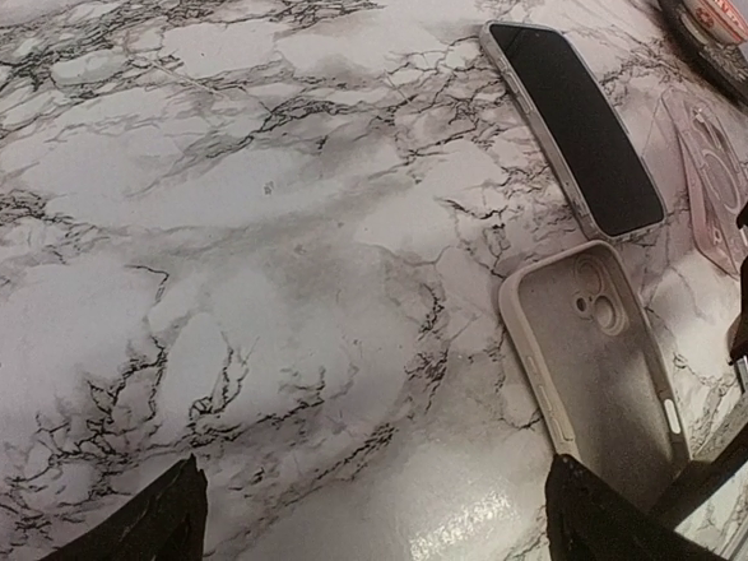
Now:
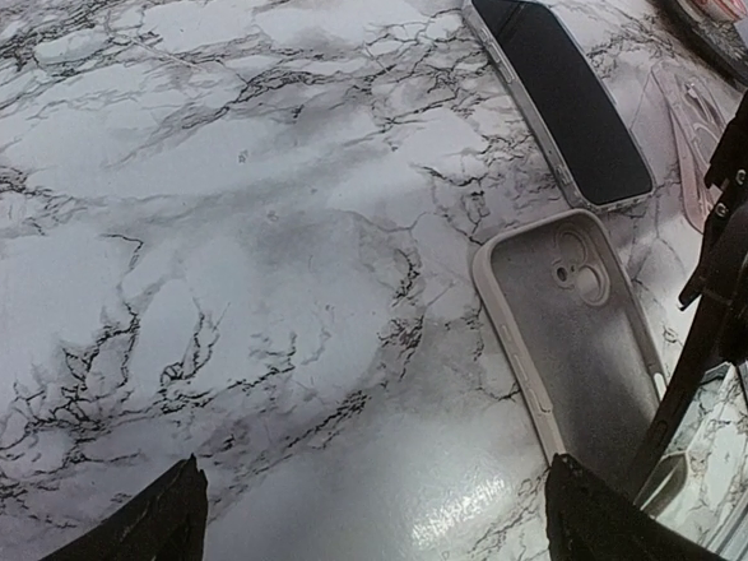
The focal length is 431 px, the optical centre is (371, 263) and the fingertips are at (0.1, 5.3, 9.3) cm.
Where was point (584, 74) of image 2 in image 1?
[597, 101]
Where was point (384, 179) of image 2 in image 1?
[408, 212]
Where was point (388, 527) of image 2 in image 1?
[412, 554]
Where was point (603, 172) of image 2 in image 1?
[617, 202]
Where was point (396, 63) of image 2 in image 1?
[418, 93]
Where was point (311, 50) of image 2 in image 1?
[334, 78]
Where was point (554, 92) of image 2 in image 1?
[570, 122]
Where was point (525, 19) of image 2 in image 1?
[540, 47]
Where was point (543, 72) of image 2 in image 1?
[558, 100]
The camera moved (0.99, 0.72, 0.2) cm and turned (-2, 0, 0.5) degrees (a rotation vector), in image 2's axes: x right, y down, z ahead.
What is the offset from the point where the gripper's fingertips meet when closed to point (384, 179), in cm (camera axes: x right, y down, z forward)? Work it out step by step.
Match in image 1: (408, 212)
Lens distortion: small
With the camera's turn undone = (408, 212) rotated by (2, 0, -0.5) degrees = (408, 196)
Parallax in x = 408 − 384 = 24 px
Pixels from centre = 408 − 371 = 37 px
Depth = (focal length × move right − pixels from centre × move ahead) / parallax = (431 × 0.99 − 37 × 0.2) / 24 = (426.69 − 7.4) / 24 = 419.29 / 24 = 17.5 cm
Right of the camera = (x − centre x) × depth / focal length = (384 − 371) × 17.5 / 431 = 0.5 cm
Down from the camera = (y − centre y) × depth / focal length = (179 − 263) × 17.5 / 431 = -3.4 cm
Offset = (right, down, depth) − fingertips = (0.5, -3.4, 17.5) − (0.1, 5.3, 9.3) = (0.4, -8.7, 8.2) cm
Between the fingers? no
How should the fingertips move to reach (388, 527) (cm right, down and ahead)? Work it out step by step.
Match in image 1: (412, 554)
Lens distortion: too large to triangulate
Estimated depth ≈ 12.9 cm
Right of the camera ≈ 0.6 cm
Down from the camera ≈ 9.0 cm
Offset = (right, down, depth) − fingertips = (0.6, 9.0, 12.9) − (0.1, 5.3, 9.3) = (0.5, 3.7, 3.6) cm
Between the fingers? no
